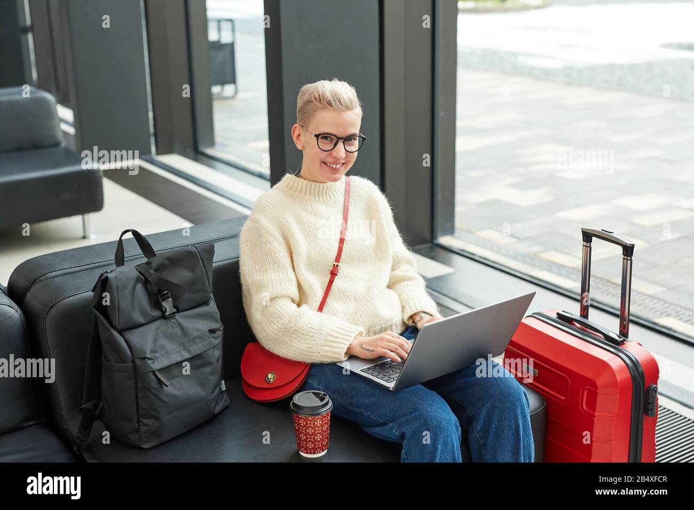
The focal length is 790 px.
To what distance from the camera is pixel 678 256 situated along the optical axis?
10.9ft

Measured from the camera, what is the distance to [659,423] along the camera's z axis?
2.68 m

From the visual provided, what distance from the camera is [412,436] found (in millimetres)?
1935

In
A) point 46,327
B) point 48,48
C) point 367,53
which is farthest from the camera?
point 48,48

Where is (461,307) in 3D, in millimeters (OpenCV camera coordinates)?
(540, 248, 3709)

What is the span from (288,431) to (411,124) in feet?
8.20

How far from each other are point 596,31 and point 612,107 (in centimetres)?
33

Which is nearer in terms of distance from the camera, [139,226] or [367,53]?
[367,53]

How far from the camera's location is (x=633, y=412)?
2137mm

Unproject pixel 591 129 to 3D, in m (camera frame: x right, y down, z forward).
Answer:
(1.11, -0.57, 3.58)

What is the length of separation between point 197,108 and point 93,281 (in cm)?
503

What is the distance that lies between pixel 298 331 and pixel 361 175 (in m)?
2.15

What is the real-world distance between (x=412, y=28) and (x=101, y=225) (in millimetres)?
2405

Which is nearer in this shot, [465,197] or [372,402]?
[372,402]

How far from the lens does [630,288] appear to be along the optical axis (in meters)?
2.24

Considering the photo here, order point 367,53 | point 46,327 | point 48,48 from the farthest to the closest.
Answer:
point 48,48
point 367,53
point 46,327

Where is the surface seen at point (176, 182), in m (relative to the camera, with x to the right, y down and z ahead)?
(-1.33, -0.56, 6.11)

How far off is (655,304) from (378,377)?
1.82 meters

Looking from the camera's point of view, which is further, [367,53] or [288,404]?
[367,53]

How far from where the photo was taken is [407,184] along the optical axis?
432cm

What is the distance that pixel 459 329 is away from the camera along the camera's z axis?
196 centimetres

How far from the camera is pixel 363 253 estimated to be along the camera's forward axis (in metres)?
2.32
